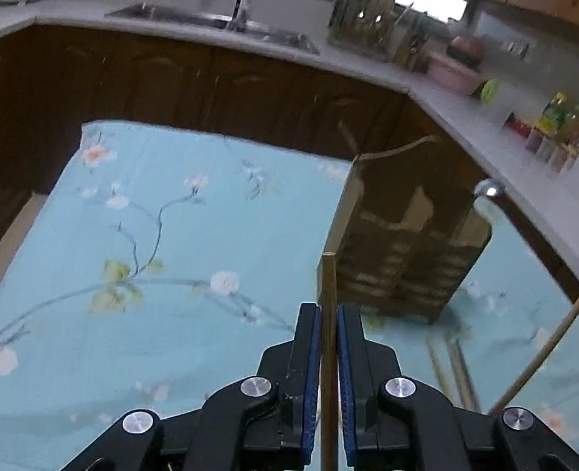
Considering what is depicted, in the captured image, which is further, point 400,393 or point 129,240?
point 129,240

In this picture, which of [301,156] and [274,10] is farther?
[274,10]

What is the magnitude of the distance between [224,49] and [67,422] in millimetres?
1211

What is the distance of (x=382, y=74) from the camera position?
4.445ft

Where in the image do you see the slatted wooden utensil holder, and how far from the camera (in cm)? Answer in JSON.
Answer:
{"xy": [406, 256], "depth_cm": 36.0}

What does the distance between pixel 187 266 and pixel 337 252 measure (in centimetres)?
15.5

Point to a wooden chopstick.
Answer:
(328, 430)

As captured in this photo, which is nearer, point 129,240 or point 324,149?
point 129,240

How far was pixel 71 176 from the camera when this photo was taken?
1.483 feet

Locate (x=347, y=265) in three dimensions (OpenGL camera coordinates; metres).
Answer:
(0.056, -0.030, -0.372)

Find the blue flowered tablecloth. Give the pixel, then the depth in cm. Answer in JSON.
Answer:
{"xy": [144, 256], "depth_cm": 38.6}

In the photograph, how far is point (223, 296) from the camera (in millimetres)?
376

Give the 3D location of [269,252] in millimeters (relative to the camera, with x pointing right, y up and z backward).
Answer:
(-24, -19, -449)

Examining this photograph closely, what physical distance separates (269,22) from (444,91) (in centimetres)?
85.6

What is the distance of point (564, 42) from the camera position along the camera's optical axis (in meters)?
1.111

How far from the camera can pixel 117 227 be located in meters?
0.406

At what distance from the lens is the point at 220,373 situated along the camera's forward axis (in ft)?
1.004

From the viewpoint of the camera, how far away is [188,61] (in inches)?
46.43

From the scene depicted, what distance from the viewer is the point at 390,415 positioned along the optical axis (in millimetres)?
70

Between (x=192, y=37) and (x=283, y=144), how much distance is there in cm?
52.0

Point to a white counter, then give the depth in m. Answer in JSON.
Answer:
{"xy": [193, 37], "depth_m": 1.128}
